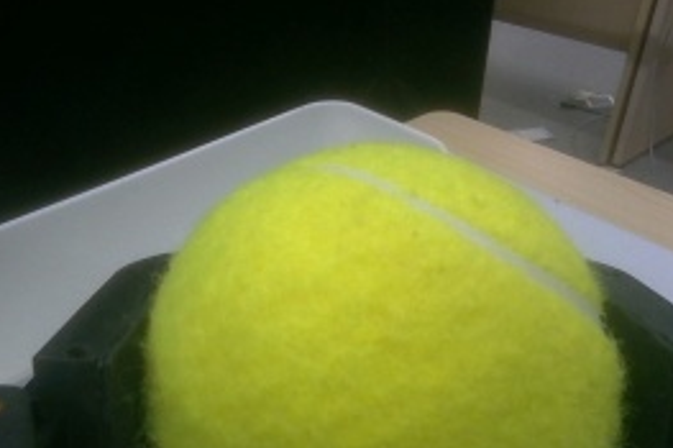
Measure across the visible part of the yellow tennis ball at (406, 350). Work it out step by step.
Physical span ≈ 5.9 cm
Edge pixels: (149, 350), (615, 350)
Span in the image = 615 - 149 = 466 px
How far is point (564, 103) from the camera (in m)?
2.025
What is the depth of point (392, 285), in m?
0.060
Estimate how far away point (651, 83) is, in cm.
152.5
